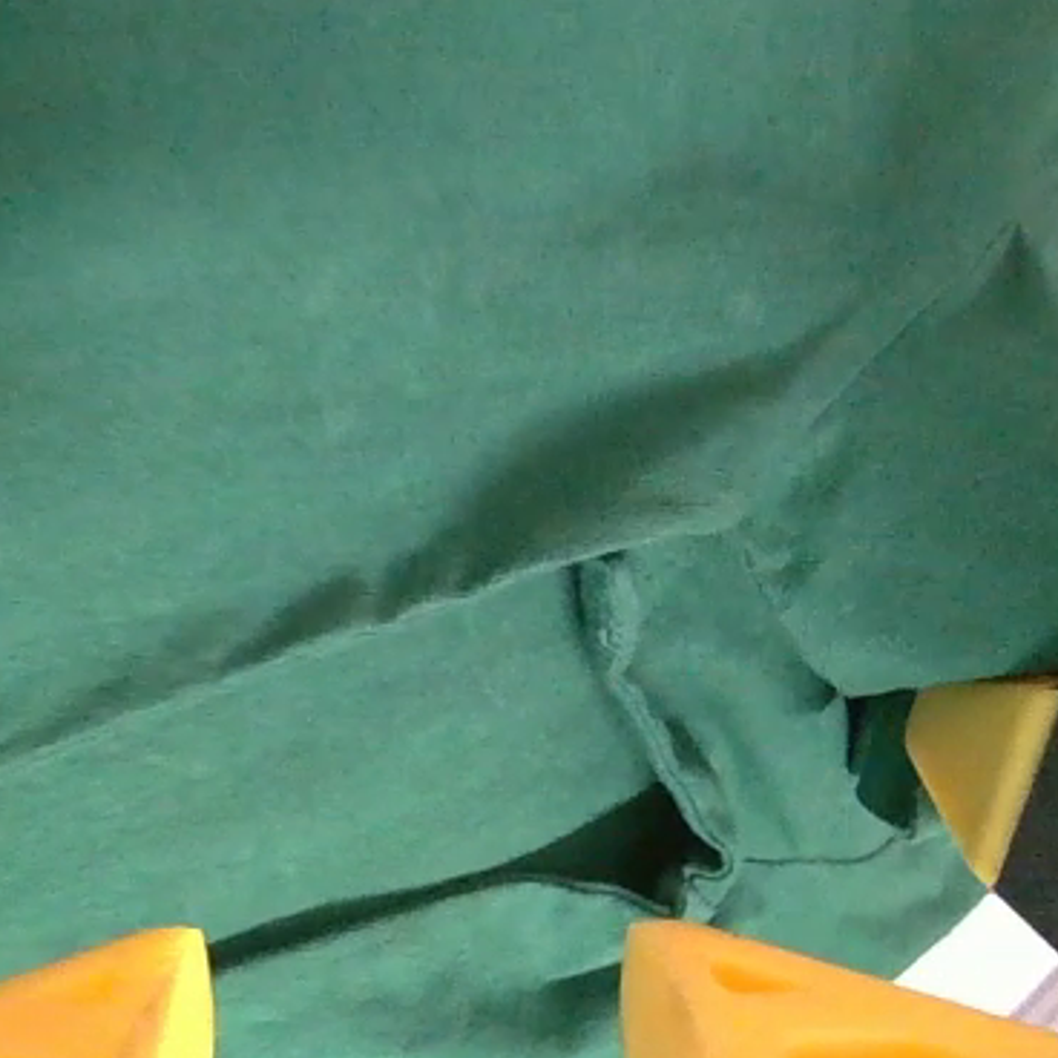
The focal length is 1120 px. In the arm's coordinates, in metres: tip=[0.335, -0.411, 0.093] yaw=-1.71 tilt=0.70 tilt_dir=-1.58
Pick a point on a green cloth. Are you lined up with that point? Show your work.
Green cloth: pixel (130, 432)
Spot straight below the gripper: (65, 682)
Gap right in the picture ≈ 0.012 m
Gap up in the picture ≈ 0.031 m
Picture right, in the arm's axes = (cos(yaw), sin(yaw)) = (cos(-1.71), sin(-1.71)) = (-0.139, -0.990)
Picture up, in the arm's axes = (-sin(yaw), cos(yaw)) = (0.990, -0.139)
Move = gap right × picture right + gap up × picture up = 0.012 × (-0.139, -0.990) + 0.031 × (0.990, -0.139) = (0.029, -0.016) m
Target = tip + move = (0.335, -0.411) + (0.029, -0.016) = (0.364, -0.427) m
Distance to move = √(0.029² + (-0.016)²) = 0.033 m
Lined up (within 0.02 m)? 0.033 ≥ 0.02, so no
